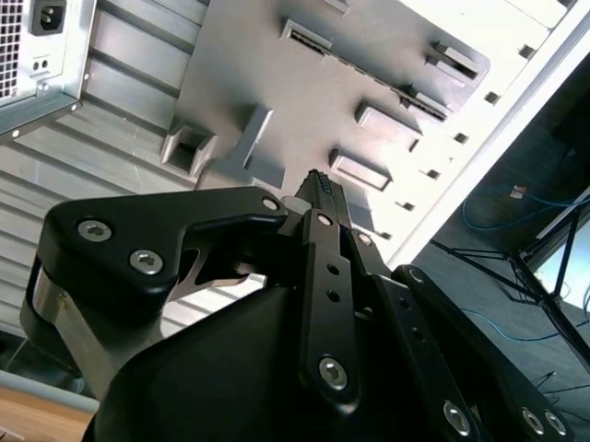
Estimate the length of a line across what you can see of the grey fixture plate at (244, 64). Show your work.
Physical span ≈ 24.0 cm
Edge pixels: (180, 97), (467, 97)
Apparent span = 467 − 180 = 287 px
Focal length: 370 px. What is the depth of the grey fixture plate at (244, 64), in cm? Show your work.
Distance = focal length × physical span ÷ apparent span = 370 × 24.0 ÷ 287 = 30.9 cm
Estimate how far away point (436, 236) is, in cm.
135.8
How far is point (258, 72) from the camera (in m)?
0.30
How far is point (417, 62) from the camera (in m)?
0.29
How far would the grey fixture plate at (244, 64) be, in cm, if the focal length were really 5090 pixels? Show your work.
Distance = focal length × physical span ÷ apparent span = 5090 × 24.0 ÷ 287 = 425.6 cm
